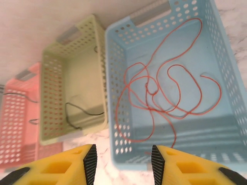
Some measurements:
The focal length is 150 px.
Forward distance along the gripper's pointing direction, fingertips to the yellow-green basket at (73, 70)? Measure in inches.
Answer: I'd say 16.0 in.
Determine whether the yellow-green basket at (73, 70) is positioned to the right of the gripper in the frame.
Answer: No.
